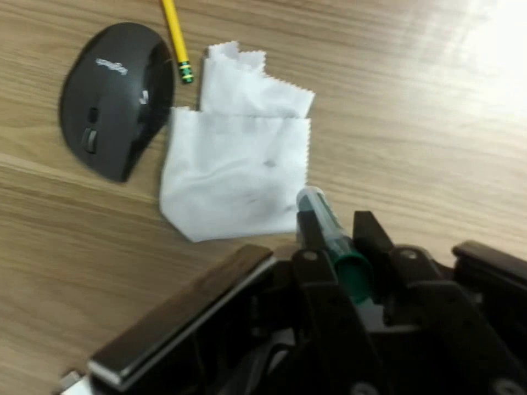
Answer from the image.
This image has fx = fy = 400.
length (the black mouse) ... 0.10 meters.
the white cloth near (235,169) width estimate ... 0.10 meters.
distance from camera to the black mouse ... 0.25 meters.
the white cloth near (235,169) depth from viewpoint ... 0.29 meters.
